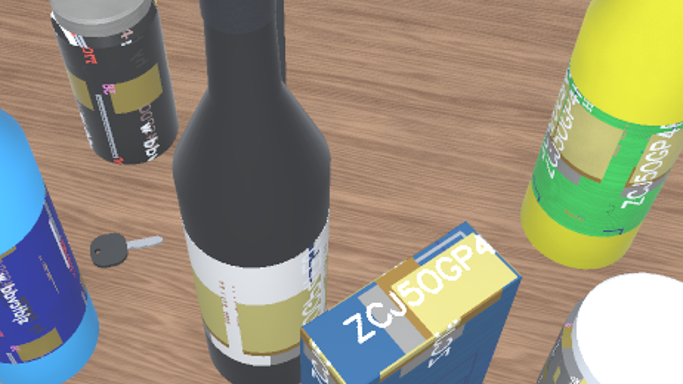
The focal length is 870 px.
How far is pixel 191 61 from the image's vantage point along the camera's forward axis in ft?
2.321

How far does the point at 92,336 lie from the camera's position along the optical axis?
0.548m

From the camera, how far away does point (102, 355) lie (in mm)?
554

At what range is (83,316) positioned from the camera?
52.5 cm

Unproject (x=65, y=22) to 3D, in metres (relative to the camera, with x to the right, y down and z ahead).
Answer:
(-0.172, -0.106, 0.529)

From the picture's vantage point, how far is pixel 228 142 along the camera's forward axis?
37.2 cm

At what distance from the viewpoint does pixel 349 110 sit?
2.235 ft

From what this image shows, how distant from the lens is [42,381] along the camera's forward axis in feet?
1.740

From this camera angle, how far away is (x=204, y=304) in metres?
0.482

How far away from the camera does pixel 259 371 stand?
1.700ft
